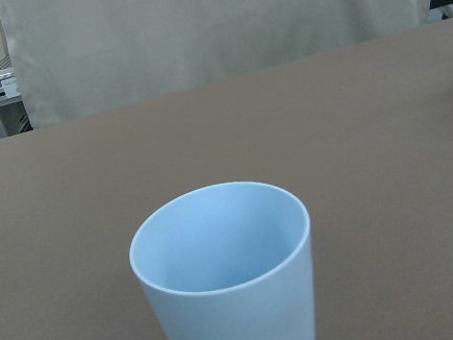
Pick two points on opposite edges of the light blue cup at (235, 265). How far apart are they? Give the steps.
Real span ~ 7.2 cm
Opposite edges: (131, 265), (310, 265)
Apparent span = 310 - 131 = 179 px
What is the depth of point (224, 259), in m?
0.244
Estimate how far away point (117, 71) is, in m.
1.255
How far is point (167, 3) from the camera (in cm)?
120.8
